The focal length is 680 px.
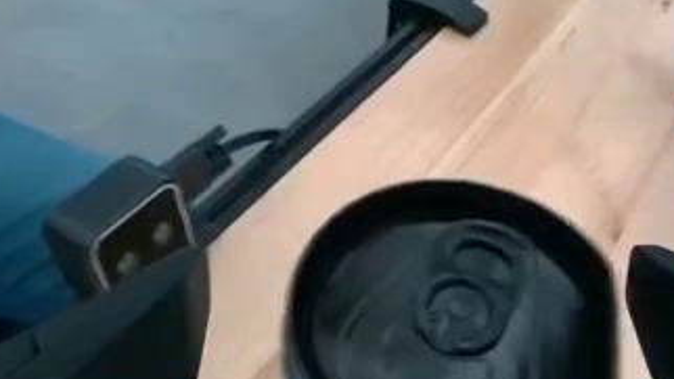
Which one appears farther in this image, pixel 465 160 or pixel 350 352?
pixel 465 160

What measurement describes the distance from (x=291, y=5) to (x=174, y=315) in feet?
6.098

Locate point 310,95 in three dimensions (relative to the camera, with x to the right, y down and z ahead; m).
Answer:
(-0.061, -0.226, 1.609)

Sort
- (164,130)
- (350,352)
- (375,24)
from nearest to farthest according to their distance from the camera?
1. (350,352)
2. (164,130)
3. (375,24)

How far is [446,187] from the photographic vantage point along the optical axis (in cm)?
12.0

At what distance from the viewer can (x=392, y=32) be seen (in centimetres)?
44.4

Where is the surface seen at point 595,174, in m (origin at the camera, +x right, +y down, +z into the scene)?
(0.132, -0.008, 0.337)

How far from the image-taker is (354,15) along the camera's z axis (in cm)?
184.3

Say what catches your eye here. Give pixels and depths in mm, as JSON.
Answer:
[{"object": "can", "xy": [451, 340], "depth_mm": 104}]

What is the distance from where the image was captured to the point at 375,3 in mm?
1884

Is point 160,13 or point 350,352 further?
point 160,13

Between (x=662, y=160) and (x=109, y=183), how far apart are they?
270mm

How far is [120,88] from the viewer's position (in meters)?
1.617

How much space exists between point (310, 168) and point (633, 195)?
16.1cm

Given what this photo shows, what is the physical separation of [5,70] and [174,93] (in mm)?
433

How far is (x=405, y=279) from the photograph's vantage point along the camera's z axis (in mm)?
111

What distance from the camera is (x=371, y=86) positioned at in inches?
15.01

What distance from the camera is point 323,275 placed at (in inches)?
4.37
